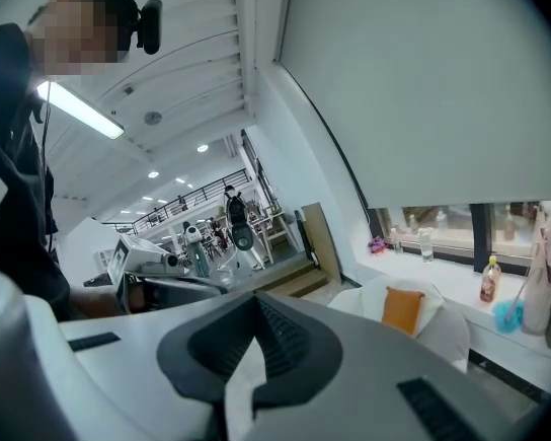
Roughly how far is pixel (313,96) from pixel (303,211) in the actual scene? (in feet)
4.9 ft
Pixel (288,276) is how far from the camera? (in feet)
7.3 ft
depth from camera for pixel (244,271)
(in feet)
9.7 ft
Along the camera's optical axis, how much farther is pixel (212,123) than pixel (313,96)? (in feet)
3.5 ft
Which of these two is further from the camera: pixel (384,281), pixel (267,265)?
Pixel (267,265)
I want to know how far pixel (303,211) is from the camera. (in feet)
7.6 ft
